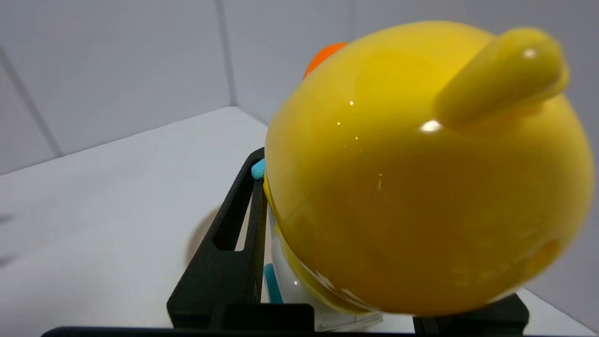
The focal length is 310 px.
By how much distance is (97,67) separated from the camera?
23.95 inches

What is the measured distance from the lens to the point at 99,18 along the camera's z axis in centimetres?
57.7

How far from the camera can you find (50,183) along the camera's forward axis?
0.539 metres

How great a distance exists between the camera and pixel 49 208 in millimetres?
480

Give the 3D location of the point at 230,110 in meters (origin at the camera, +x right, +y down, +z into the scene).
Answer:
(-0.210, -0.182, 0.897)

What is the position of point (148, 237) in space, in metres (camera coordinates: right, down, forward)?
(-0.224, 0.094, 0.442)

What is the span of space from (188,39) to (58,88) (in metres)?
0.284

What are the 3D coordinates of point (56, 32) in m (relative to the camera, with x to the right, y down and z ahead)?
(-0.442, -0.251, 0.545)

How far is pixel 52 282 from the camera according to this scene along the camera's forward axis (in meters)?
0.366

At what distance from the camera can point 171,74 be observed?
0.718 metres

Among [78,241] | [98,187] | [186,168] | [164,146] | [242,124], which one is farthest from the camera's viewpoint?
[242,124]

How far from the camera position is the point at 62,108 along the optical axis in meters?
0.598

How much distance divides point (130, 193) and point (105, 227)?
3.47 inches

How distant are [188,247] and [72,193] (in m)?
0.258

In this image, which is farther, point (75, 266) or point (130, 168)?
point (130, 168)

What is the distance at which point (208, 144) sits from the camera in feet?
2.297

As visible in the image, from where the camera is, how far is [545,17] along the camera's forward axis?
0.992ft

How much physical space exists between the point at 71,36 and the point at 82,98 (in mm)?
117

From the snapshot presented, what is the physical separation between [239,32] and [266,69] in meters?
0.116

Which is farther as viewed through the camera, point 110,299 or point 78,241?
point 78,241

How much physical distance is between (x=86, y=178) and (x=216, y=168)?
233 millimetres

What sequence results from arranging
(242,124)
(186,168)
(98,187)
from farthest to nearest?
(242,124)
(186,168)
(98,187)
